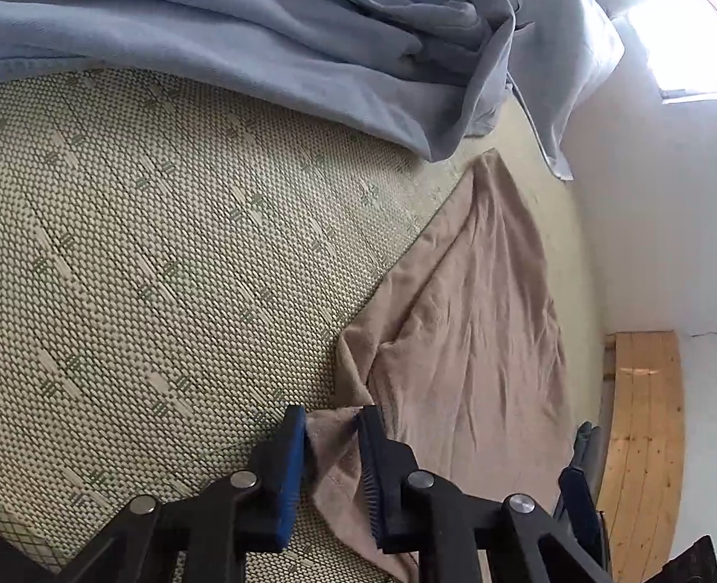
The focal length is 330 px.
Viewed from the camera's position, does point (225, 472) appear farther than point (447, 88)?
No

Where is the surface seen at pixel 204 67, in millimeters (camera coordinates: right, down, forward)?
(-55, -87, 95)

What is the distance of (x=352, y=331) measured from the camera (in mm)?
151

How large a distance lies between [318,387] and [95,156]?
0.424 ft

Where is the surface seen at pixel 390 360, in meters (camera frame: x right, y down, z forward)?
(0.015, 0.032, 0.154)

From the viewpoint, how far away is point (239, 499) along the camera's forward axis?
65mm

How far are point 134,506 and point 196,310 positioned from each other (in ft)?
0.224

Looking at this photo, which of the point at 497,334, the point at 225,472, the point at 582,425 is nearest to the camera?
the point at 225,472

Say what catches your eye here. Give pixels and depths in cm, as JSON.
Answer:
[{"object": "tan-brown cotton garment", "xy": [470, 334], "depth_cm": 22.2}]

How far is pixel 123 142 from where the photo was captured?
0.091 m

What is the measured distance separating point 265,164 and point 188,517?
13.3cm

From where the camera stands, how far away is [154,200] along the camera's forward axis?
99 millimetres

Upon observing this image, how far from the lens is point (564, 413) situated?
37.7cm

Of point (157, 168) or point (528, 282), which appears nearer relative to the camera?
point (157, 168)

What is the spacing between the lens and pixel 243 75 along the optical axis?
106 millimetres

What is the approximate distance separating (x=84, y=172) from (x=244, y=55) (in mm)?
86

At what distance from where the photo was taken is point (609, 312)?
4.392 ft

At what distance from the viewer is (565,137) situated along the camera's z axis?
3.340 ft
